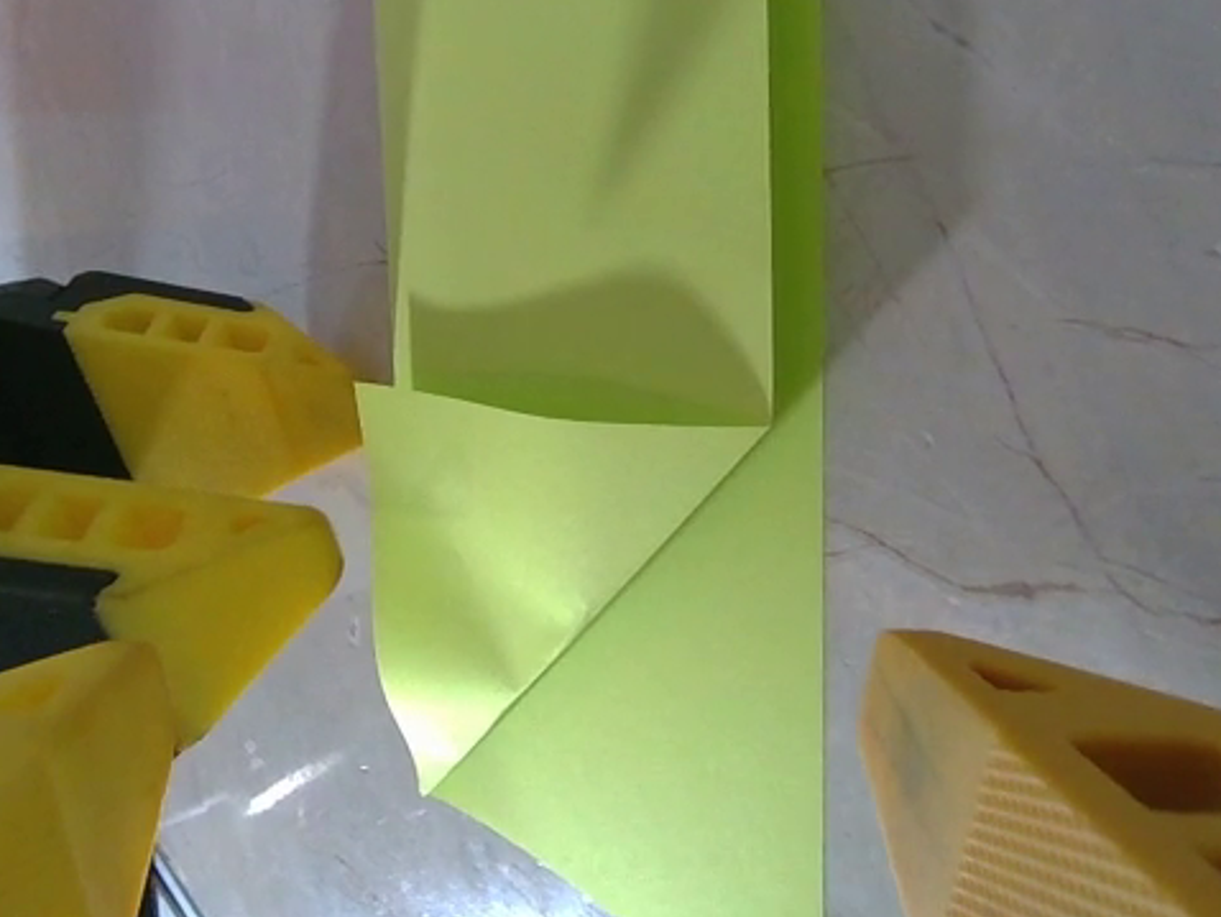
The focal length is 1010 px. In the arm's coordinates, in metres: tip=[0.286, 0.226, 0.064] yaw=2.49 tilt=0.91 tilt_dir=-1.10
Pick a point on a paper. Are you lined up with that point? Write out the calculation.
Paper: at (596, 427)
Going straight down, the gripper lands at: (838, 556)
Offset right in the picture ≈ -0.039 m
Offset up in the picture ≈ 0.012 m
Picture right, in the arm's axes = (cos(yaw), sin(yaw)) = (cos(2.49), sin(2.49)) = (-0.795, 0.606)
Picture up, in the arm's axes = (-sin(yaw), cos(yaw)) = (-0.606, -0.795)
Move = offset right * picture right + offset up * picture up = -0.039 * (-0.795, 0.606) + 0.012 * (-0.606, -0.795) = (0.024, -0.033) m
Target = tip + move = (0.286, 0.226) + (0.024, -0.033) = (0.310, 0.193) m
Length of the move = sqrt(0.024^2 + (-0.033)^2) = 0.041 m
Lined up (within 0.02 m)? 0.041 >= 0.02, so no
